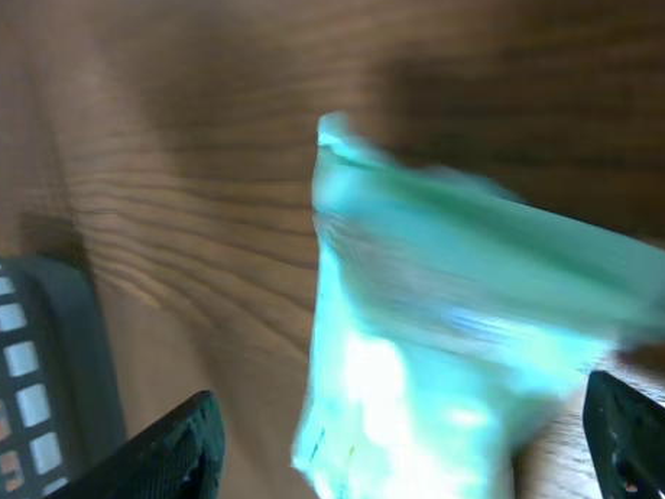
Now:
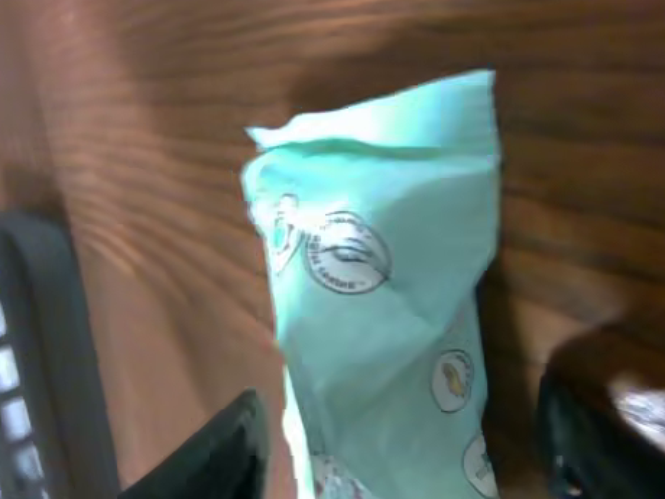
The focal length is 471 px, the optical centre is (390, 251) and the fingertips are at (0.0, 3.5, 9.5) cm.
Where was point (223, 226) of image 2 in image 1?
[246, 254]
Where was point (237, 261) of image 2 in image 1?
[261, 284]
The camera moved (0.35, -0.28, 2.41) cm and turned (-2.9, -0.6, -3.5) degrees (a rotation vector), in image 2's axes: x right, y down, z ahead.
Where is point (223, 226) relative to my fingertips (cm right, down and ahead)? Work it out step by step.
In image 1: (246, 254)
Lens distortion: small
Corrected for the turn = (246, 254) rotated by (2.9, 0.6, 3.5) degrees = (252, 222)
Shift in x = 252 − 223 = 29 px
Pixels from centre = 252 − 390 = -138 px
Depth = (focal length × move right − pixels from centre × move ahead) ÷ shift = (471 × 0.35 − (-138) × 2.41) ÷ 29 = (164.85 − (-332.58)) ÷ 29 = 497.43 ÷ 29 = 17.2 cm
Right of the camera = (x − centre x) × depth ÷ focal length = (223 − 390) × 17.2 ÷ 471 = -6.1 cm
Down from the camera = (y − centre y) × depth ÷ focal length = (226 − 251) × 17.2 ÷ 471 = -0.9 cm
Offset = (right, down, depth) − fingertips = (-6.1, -0.9, 17.2) − (0.0, 3.5, 9.5) = (-6.1, -4.4, 7.7) cm
Is that point where the fingertips would close? no
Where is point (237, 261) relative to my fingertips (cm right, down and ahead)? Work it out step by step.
In image 1: (261, 284)
Lens distortion: small
Corrected for the turn = (261, 284) rotated by (2.9, 0.6, 3.5) degrees = (265, 252)
Shift in x = 265 − 237 = 28 px
Pixels from centre = 265 − 390 = -125 px
Depth = (focal length × move right − pixels from centre × move ahead) ÷ shift = (471 × 0.35 − (-125) × 2.41) ÷ 28 = (164.85 − (-301.25)) ÷ 28 = 466.1 ÷ 28 = 16.6 cm
Right of the camera = (x − centre x) × depth ÷ focal length = (237 − 390) × 16.6 ÷ 471 = -5.4 cm
Down from the camera = (y − centre y) × depth ÷ focal length = (261 − 251) × 16.6 ÷ 471 = 0.4 cm
Offset = (right, down, depth) − fingertips = (-5.4, 0.4, 16.6) − (0.0, 3.5, 9.5) = (-5.4, -3.1, 7.1) cm
Is that point where the fingertips would close? no
